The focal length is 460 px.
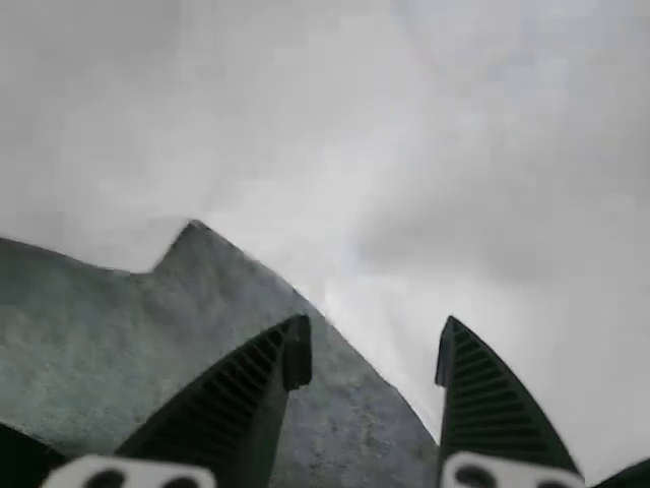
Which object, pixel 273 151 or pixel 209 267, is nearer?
pixel 273 151

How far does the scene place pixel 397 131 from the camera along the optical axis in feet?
0.467

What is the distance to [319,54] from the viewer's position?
131mm

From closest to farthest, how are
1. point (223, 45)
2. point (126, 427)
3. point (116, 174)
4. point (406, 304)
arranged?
point (223, 45), point (116, 174), point (406, 304), point (126, 427)

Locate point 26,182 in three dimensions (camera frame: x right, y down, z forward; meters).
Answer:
(-0.107, -0.022, 0.159)

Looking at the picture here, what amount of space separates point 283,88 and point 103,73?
0.178 feet

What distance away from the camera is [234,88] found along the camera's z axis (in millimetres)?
138

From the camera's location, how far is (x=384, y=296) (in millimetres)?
178

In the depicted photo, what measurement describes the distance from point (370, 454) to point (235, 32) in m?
0.203

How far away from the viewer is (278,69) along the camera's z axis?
13.4cm

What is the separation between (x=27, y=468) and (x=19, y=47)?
21.6 cm

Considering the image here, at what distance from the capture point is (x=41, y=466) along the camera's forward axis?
0.796 feet

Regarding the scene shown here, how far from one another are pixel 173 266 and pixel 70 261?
0.131ft

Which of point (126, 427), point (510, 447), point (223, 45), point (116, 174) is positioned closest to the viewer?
point (510, 447)

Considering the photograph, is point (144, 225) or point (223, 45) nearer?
point (223, 45)

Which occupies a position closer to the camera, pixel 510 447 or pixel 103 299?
pixel 510 447

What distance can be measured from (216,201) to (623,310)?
0.157m

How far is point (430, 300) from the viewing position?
178 mm

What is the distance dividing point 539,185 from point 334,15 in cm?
8.3

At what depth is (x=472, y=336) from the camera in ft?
0.376

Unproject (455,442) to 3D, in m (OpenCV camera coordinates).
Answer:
(0.022, 0.035, 0.082)

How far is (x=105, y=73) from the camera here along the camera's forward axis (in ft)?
0.450

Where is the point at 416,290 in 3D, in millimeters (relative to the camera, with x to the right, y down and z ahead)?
(32, 18, 176)
